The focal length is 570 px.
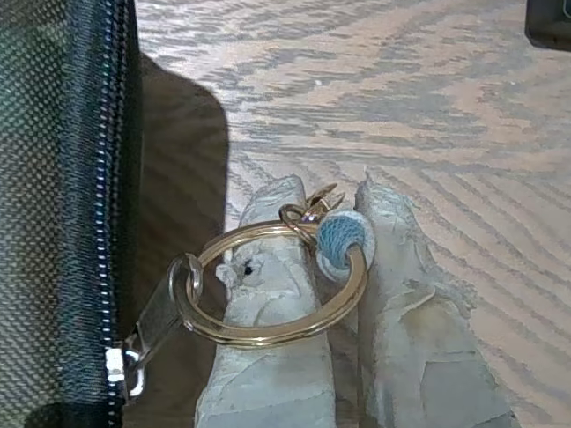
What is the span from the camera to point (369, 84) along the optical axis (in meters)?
0.302

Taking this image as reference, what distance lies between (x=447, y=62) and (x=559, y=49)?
0.069 metres

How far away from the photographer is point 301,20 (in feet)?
0.976

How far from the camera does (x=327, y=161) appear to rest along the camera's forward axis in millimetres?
295

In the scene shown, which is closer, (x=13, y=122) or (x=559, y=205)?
(x=13, y=122)

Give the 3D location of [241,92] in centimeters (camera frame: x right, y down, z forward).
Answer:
(-2.3, -6.2, 28.9)

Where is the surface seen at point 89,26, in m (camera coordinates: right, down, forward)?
(-0.037, -0.035, 0.106)

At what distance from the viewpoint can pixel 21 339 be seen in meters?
0.097

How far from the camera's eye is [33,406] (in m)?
0.098

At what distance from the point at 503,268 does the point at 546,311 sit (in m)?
0.034

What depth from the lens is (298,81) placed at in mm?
295

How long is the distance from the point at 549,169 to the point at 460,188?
2.16 inches

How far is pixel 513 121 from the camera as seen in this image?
0.315 metres

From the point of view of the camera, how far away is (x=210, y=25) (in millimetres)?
289

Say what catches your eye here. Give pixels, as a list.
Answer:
- gold ring (271,288)

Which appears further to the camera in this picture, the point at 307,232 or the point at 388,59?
the point at 388,59

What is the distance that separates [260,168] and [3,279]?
0.198m
